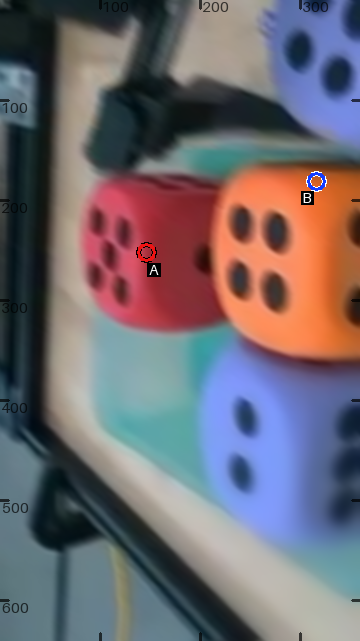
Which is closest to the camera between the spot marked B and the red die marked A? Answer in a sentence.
Of the red die marked A and the spot marked B, the one nearer the lens is the spot marked B.
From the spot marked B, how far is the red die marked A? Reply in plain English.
Straight-line distance, the spot marked B to the red die marked A: 13.3 centimeters.
